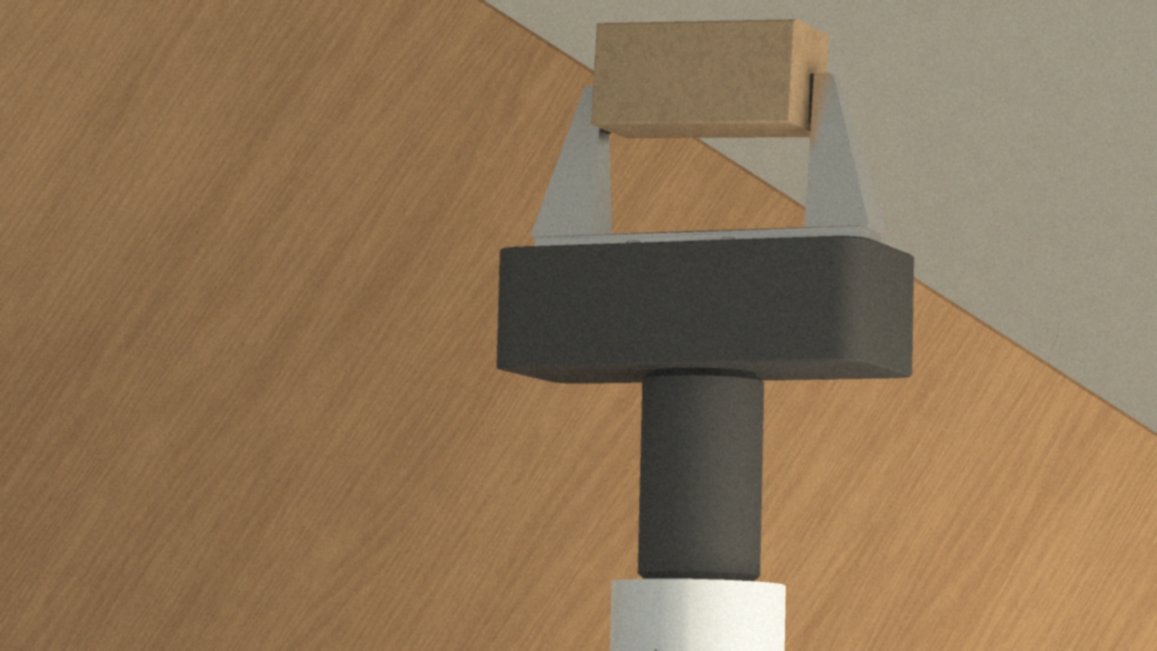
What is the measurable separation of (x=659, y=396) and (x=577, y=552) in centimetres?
22.2

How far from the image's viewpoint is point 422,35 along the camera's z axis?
1.52m

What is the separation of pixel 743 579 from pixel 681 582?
1.04 inches

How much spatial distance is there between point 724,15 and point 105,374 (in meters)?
1.03

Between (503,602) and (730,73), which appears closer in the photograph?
(730,73)

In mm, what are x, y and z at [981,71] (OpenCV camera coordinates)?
(258, -162, 2469)

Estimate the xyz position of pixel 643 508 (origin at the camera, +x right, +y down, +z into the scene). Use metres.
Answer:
(0.021, 0.061, 1.284)

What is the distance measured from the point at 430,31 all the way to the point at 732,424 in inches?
12.18

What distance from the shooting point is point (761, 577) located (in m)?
1.50

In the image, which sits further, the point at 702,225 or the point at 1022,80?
the point at 1022,80

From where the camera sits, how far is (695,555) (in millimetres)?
1268

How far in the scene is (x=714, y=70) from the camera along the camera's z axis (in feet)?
4.23

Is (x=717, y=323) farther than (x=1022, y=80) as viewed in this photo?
No

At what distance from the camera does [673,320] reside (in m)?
1.27

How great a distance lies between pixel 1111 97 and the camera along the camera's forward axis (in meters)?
2.47

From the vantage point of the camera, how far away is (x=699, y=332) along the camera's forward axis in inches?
49.83

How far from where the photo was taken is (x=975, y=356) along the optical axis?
1.52 m
